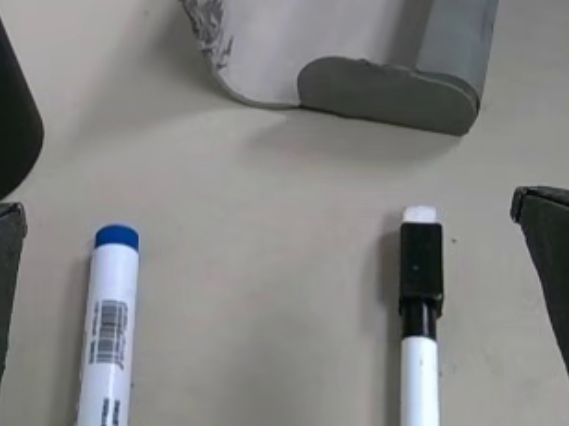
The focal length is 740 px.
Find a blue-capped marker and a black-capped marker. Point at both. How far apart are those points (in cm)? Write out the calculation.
Blue-capped marker: pixel (104, 360), depth ≈ 17.8 cm
Black-capped marker: pixel (414, 360), depth ≈ 17.3 cm
Difference across the image ≈ 7.4 cm
Depth difference = 17.8 - 17.3 = 0.5 cm
Straight-line distance = sqrt(difference across the image^2 + depth difference^2) = sqrt(7.4^2 + 0.5^2) = 7.4 cm
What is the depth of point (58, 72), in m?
0.27
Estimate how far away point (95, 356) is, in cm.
17.9
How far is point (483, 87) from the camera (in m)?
0.21
